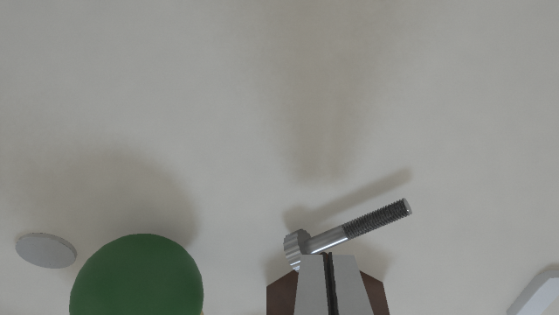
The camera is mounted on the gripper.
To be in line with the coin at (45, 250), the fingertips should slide 10 centimetres left.
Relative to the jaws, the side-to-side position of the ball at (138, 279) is 6 centimetres left.
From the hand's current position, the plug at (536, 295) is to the right.
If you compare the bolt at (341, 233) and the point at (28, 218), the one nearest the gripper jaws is the bolt at (341, 233).
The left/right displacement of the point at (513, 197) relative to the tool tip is 7 centimetres right.
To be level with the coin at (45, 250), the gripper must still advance 2 centimetres.
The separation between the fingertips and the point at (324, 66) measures 6 centimetres.
